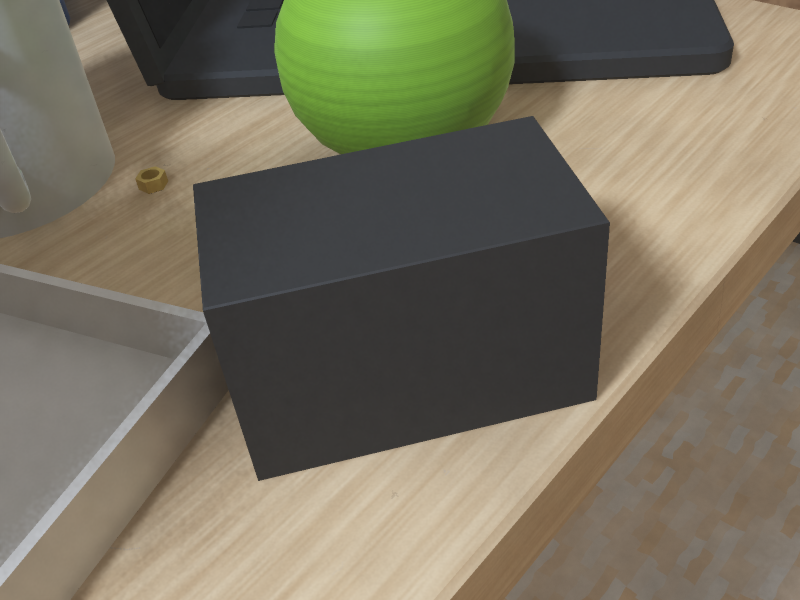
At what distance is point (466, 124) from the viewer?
0.942 ft

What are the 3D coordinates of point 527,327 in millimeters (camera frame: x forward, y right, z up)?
(202, 30, -6)

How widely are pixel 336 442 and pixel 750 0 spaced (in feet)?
1.00

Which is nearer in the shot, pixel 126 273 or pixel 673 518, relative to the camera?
pixel 126 273

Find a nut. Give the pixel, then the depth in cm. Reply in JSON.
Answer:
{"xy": [151, 180], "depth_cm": 31.7}

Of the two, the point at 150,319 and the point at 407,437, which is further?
the point at 150,319

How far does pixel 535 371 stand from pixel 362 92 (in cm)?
11.0

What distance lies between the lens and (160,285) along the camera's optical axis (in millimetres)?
279

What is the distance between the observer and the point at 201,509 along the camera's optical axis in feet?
0.69

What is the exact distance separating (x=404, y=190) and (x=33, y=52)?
0.16 metres

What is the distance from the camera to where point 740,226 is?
0.27 m

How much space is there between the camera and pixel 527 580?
110.1 cm

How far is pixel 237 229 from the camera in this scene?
198mm

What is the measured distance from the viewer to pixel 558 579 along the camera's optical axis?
109.8 cm

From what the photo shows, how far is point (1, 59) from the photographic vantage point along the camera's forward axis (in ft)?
0.91

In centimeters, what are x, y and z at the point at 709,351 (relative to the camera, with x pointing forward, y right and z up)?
(136.8, 48.5, -8.1)

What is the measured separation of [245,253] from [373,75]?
0.328 feet
